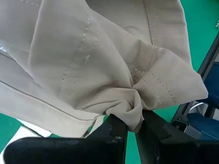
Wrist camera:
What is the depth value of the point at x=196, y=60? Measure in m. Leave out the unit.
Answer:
0.292
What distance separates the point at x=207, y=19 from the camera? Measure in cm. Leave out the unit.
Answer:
31.3
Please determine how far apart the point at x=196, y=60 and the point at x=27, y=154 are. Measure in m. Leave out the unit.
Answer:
0.327
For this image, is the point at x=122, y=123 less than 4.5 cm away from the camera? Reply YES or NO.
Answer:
NO.
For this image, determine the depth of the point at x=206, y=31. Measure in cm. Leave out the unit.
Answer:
30.7
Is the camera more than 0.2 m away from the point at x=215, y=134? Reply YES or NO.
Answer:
YES.
